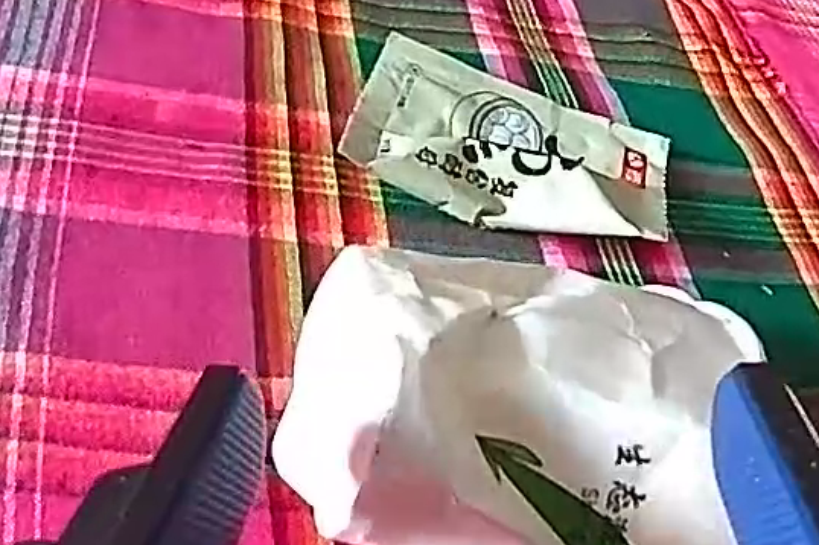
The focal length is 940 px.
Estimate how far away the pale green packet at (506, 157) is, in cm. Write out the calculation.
True span ≈ 8.1 cm
Opposite edges: (359, 98), (668, 222)
Span in the image = √((668 - 359)² + (222 - 98)²) = 333 px
Distance = focal length · true span / span in the image = 940 · 8.1 / 333 = 22.9 cm
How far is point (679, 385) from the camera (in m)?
0.151
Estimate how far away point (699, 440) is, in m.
0.144
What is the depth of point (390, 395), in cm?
12.8
